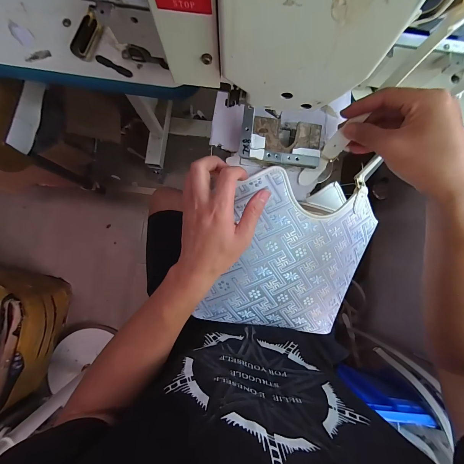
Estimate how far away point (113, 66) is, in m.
0.467
